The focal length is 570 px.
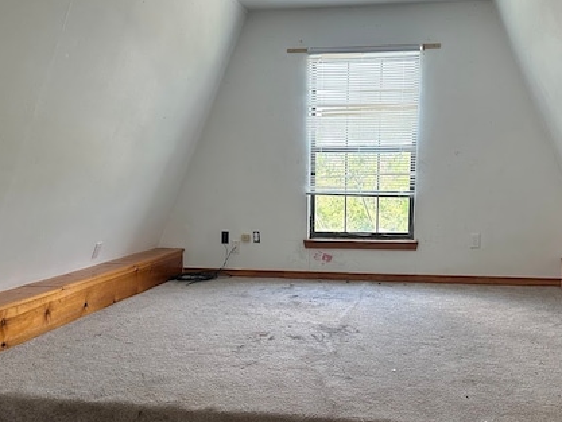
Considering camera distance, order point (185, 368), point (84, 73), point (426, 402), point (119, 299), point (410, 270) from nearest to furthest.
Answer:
point (426, 402) → point (185, 368) → point (84, 73) → point (119, 299) → point (410, 270)

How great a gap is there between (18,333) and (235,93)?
8.53 ft

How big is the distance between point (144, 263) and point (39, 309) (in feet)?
4.02

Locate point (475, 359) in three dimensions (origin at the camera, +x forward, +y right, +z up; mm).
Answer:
(2525, 888, -678)

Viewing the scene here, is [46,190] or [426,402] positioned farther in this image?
[46,190]

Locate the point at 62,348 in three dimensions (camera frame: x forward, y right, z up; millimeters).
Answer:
(2696, -1030, -652)

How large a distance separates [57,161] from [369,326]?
188 centimetres

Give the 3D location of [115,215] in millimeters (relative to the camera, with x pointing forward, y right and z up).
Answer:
(3893, -1114, -32)

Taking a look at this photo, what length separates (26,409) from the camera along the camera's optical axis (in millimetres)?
2073

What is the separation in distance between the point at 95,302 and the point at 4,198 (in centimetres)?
100

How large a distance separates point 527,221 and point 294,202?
5.94 feet

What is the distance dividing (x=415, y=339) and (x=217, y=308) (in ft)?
4.34

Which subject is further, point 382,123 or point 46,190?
point 382,123

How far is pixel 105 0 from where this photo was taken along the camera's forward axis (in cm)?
275

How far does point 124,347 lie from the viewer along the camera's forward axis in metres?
2.74

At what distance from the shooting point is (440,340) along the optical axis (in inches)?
112

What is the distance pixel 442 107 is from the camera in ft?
14.2

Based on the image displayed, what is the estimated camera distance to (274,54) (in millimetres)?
4581

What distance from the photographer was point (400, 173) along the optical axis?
4.44 m

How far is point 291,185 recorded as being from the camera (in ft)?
15.2

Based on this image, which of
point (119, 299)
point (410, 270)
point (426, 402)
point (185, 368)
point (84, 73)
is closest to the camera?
point (426, 402)

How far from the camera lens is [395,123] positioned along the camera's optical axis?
4422mm
